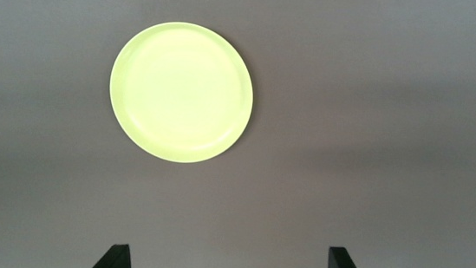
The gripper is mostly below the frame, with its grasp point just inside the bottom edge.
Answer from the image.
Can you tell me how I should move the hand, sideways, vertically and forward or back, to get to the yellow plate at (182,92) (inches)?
3.3 in to the left, then 3.2 in up, then 11.6 in forward

